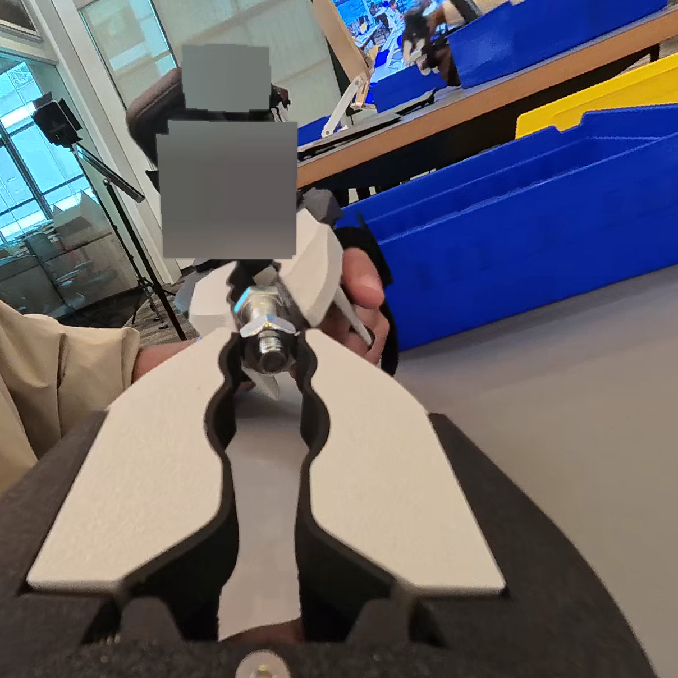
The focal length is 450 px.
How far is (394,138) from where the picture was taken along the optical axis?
0.758 meters

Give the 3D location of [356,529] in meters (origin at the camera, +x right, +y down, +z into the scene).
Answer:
(0.002, 0.030, 0.070)

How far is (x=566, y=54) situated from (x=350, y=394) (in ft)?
2.846

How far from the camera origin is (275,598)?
0.221 meters

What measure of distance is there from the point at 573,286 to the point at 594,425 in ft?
0.544

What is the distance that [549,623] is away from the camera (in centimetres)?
6.1

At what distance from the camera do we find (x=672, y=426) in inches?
10.26

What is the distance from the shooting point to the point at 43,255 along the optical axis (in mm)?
4187

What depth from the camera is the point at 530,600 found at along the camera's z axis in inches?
2.50

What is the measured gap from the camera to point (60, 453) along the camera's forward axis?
0.075 meters

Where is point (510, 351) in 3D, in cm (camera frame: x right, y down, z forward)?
(12.5, 1.2, 36.8)

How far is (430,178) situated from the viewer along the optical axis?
54.7 cm

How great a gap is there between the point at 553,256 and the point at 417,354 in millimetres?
125

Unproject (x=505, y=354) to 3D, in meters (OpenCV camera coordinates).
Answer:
(0.121, 0.014, 0.365)

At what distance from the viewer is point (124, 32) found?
435.7 cm

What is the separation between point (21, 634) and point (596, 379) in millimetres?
327
